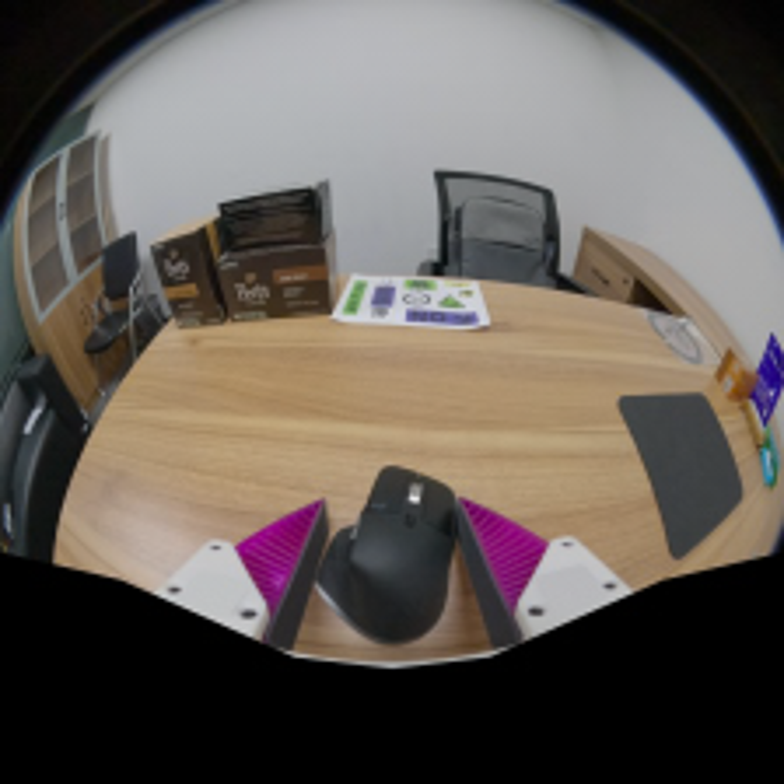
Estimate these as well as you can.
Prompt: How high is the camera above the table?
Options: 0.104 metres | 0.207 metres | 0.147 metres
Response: 0.207 metres

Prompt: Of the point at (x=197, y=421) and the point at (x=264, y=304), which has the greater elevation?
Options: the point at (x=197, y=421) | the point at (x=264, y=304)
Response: the point at (x=264, y=304)

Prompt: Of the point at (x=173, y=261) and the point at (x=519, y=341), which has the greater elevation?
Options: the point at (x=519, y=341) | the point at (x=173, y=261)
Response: the point at (x=173, y=261)

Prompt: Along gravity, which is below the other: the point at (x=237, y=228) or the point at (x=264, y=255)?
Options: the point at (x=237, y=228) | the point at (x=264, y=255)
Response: the point at (x=264, y=255)

